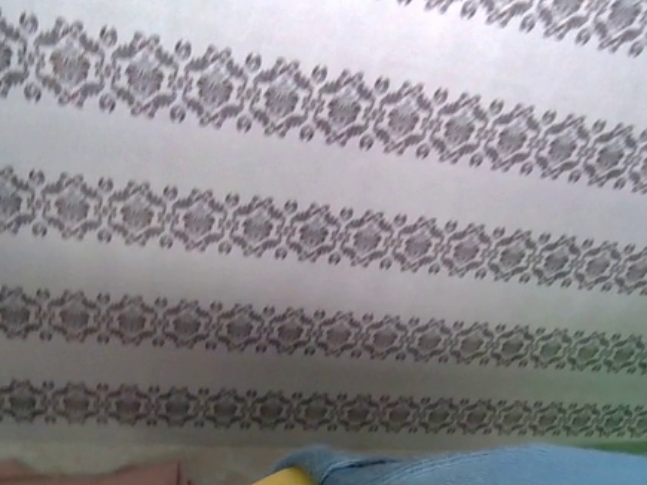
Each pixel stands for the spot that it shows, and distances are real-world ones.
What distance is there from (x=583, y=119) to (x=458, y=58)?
156 mm

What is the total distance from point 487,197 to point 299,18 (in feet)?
0.89

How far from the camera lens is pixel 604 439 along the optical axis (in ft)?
2.97

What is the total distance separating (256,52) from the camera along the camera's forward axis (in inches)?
20.38

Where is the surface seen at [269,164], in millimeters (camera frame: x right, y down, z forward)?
(-52, -75, 573)

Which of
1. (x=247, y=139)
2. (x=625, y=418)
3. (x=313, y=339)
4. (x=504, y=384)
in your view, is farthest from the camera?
(x=625, y=418)

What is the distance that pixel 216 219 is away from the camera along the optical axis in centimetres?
59.5

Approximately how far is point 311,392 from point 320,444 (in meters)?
0.10

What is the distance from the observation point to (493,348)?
2.485 feet

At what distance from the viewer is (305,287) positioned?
2.157 feet

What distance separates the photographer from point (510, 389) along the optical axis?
0.81 meters

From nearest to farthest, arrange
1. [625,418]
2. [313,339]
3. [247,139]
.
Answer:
[247,139], [313,339], [625,418]

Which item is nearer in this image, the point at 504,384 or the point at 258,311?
the point at 258,311

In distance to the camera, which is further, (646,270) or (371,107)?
(646,270)

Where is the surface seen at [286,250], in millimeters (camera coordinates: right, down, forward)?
(-40, 9, 628)

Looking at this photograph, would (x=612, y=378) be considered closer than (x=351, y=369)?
No

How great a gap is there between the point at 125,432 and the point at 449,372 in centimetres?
42.8

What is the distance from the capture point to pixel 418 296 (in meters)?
0.69

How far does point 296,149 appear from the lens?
570 mm

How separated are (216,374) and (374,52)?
40.8cm

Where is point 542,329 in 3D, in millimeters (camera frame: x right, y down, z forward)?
(285, 113, 754)

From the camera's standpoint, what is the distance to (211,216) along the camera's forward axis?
59.2 centimetres

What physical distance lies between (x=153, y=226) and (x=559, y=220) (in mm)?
445
